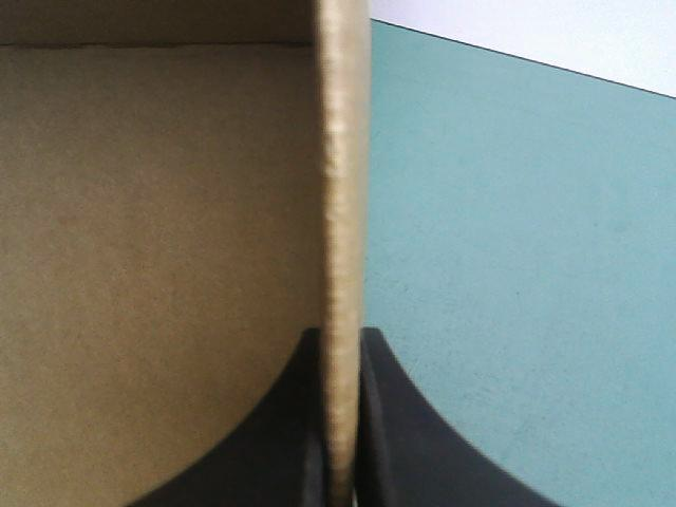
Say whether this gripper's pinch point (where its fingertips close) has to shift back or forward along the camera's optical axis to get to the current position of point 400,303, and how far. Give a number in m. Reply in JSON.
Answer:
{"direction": "forward", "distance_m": 0.276}

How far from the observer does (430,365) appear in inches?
15.06

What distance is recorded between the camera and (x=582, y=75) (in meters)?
0.467

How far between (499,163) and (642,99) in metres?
0.142

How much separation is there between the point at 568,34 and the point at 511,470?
1.232 feet

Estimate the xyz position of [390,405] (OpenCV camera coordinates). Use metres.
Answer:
(0.009, 0.029, 0.086)

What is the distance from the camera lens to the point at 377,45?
1.581ft

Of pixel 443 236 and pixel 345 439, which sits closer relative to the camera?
pixel 345 439

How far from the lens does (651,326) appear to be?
39.0 cm

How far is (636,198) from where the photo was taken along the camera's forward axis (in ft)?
1.395

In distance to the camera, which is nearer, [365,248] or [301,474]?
[301,474]

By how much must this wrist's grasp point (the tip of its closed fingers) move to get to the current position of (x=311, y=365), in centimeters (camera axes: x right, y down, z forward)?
(-0.6, -0.6, -2.4)

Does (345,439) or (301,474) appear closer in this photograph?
(301,474)

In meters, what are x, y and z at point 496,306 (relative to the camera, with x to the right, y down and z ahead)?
(0.121, 0.059, 0.397)

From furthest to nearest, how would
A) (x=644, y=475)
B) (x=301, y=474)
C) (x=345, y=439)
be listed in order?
(x=644, y=475) → (x=345, y=439) → (x=301, y=474)

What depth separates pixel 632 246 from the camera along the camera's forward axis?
41.1cm

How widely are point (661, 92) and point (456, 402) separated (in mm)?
325

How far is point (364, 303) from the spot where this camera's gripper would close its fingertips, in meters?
0.279

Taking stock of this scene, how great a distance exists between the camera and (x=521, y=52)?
0.476 metres

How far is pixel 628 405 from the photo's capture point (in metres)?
0.371

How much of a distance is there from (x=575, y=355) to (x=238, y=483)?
0.376 meters

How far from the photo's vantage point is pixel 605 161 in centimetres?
43.7

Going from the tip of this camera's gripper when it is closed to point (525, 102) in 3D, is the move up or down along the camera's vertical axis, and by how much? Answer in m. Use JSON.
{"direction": "up", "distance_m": 0.142}

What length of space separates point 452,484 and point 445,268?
351mm

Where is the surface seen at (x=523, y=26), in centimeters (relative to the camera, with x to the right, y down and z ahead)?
(17.2, -18.6, 48.5)

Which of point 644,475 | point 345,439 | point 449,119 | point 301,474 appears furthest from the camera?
point 449,119

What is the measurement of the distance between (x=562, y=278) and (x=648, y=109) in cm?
17.7
